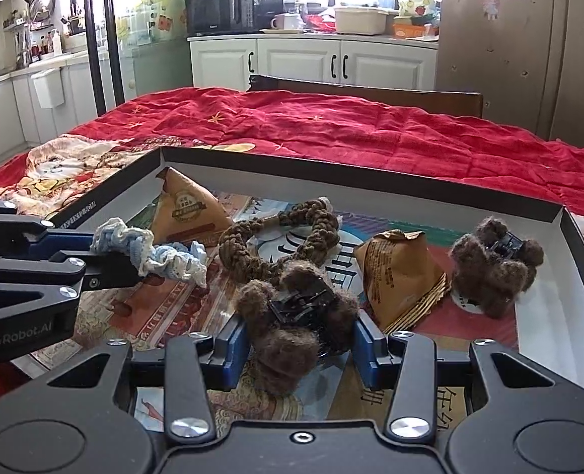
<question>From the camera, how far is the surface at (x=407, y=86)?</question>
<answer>about 155.0 cm</answer>
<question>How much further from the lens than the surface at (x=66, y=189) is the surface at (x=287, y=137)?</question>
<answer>about 8.3 cm</answer>
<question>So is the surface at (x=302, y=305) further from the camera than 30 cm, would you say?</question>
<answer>no</answer>
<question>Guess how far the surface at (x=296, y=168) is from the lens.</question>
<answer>about 26.9 cm</answer>
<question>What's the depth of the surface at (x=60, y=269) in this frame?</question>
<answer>about 13.1 cm</answer>
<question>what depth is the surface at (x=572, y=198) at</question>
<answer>about 28.9 cm</answer>
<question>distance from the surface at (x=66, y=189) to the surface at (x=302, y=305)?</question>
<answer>about 32.0 cm</answer>
